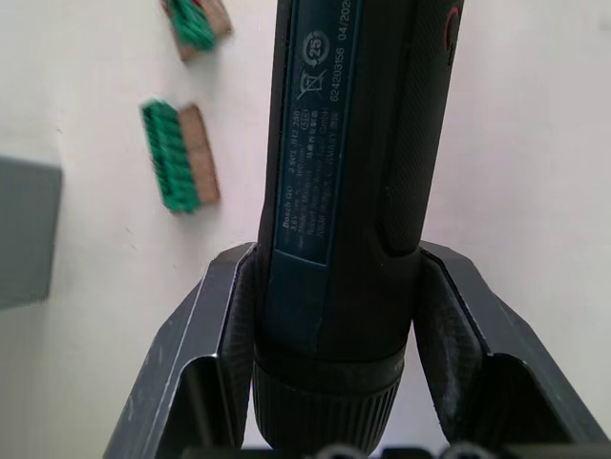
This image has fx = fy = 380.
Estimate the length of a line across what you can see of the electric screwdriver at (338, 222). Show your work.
Real span ≈ 3.2 cm
Edge pixels: (262, 216), (421, 229)
Apparent span = √((421 − 262)² + (229 − 216)²) = 160 px
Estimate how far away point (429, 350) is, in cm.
7.9
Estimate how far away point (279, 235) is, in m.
0.075
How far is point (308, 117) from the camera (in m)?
0.067
